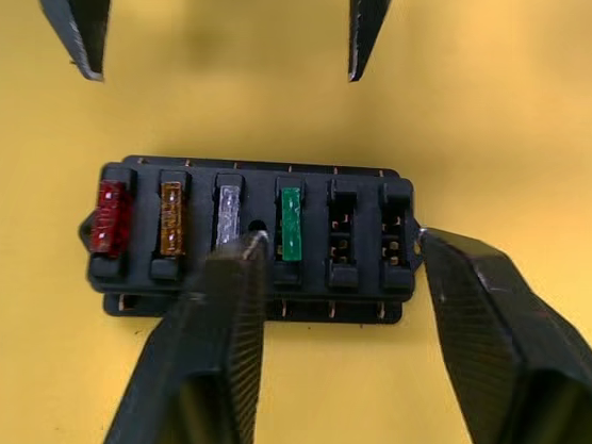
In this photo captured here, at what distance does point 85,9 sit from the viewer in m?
0.098

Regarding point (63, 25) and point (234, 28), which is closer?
point (63, 25)

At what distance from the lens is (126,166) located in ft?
0.384

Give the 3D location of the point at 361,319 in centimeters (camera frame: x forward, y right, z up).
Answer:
(12.4, 1.9, -2.9)

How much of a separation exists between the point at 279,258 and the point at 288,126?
0.051m

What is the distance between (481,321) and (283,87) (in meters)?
0.105

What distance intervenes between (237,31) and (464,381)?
0.426 feet

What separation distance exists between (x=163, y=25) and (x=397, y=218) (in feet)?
0.340

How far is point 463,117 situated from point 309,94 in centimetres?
5.5

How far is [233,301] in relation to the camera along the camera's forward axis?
6.7 cm

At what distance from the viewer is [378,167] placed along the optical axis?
14.2 centimetres

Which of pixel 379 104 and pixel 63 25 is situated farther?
pixel 379 104

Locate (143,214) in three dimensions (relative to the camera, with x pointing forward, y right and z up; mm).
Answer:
(116, -42, 2)

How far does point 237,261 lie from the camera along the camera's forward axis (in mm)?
76

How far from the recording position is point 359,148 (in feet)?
0.468

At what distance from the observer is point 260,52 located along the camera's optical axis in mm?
146

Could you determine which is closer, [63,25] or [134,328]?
[63,25]

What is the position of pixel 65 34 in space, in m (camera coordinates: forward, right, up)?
(0.098, -0.054, 0.044)

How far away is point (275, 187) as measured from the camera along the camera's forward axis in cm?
11.8

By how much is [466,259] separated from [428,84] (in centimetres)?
9.2

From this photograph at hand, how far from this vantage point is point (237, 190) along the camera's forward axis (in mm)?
115
